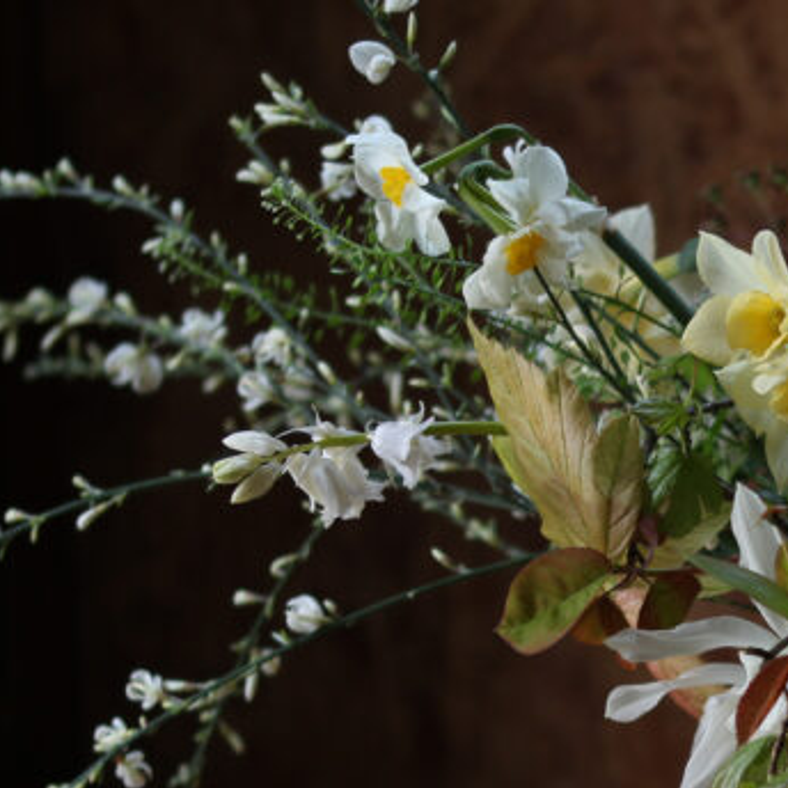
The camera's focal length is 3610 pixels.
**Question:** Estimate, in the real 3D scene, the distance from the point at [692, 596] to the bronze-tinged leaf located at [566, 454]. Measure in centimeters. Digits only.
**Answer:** 4.7

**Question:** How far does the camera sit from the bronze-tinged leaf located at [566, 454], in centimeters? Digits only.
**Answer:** 81.2

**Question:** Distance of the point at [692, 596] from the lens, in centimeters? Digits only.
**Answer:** 83.4

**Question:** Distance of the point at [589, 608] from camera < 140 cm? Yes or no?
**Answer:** Yes

